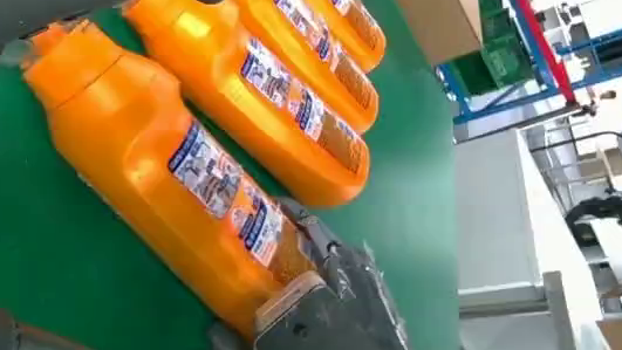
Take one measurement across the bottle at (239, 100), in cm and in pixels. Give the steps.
Physical span ≈ 6.8 cm
Edge pixels: (217, 122), (280, 63)
Apparent span = √((280 - 217)² + (122 - 63)²) = 86 px
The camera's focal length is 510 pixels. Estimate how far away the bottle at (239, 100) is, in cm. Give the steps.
Depth = focal length × physical span / apparent span = 510 × 6.8 / 86 = 40.3 cm
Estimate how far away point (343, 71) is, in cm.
48.7
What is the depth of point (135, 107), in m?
0.279
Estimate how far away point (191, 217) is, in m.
0.296
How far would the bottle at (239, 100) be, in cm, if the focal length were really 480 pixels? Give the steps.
Depth = focal length × physical span / apparent span = 480 × 6.8 / 86 = 38.0 cm
